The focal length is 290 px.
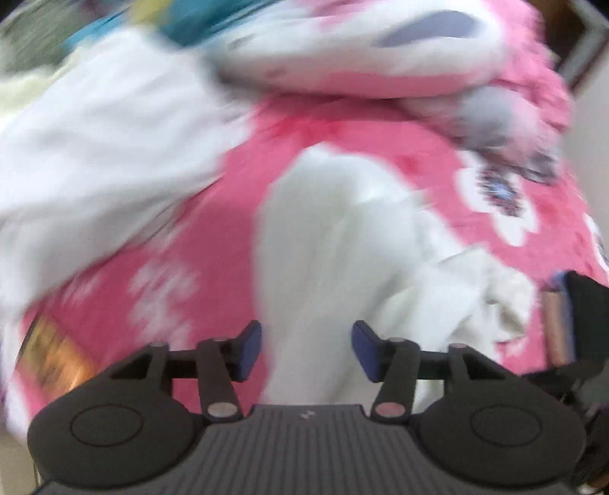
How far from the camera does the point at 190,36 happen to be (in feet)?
1.13

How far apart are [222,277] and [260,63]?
30.8 centimetres

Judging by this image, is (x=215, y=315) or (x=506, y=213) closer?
(x=215, y=315)

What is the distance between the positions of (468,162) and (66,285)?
0.65m

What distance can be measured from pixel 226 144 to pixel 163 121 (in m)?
0.10

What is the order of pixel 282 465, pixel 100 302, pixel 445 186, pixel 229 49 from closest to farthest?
pixel 282 465, pixel 100 302, pixel 229 49, pixel 445 186

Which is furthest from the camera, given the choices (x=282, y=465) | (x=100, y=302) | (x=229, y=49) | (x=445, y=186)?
(x=445, y=186)

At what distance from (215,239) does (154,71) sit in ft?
0.77

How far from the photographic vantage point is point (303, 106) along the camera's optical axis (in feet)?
1.41

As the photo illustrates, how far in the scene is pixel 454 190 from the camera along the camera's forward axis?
1.361 feet

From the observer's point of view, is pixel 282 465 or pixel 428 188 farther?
pixel 428 188

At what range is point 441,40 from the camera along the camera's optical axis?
1.029 feet

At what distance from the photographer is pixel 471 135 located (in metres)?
0.46

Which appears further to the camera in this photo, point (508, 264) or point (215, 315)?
point (508, 264)

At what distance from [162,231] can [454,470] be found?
1.087ft

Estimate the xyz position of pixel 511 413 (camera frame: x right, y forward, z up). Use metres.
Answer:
(0.052, 0.048, -0.040)

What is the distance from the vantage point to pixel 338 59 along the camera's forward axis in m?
0.34

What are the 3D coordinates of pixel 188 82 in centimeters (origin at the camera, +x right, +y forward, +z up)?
(-15.0, 31.0, 22.0)

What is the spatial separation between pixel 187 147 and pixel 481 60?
48.6cm

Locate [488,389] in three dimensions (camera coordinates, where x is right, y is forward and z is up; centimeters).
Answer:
(5.1, 6.0, -3.8)

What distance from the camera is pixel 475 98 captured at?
1.327 feet

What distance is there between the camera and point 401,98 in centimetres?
45.9

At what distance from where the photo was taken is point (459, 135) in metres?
0.47
